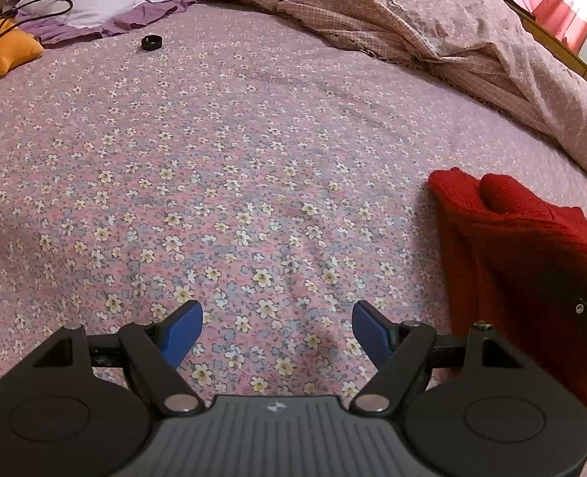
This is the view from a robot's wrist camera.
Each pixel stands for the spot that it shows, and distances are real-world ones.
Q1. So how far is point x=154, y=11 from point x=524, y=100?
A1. 73.1 centimeters

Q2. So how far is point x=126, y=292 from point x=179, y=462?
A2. 15.3 centimeters

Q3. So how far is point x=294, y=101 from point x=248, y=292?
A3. 23.8 centimeters

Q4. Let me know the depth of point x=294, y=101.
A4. 33.9 centimeters

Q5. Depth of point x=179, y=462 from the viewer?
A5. 4.3 centimeters

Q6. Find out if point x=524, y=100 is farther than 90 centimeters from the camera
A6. Nope

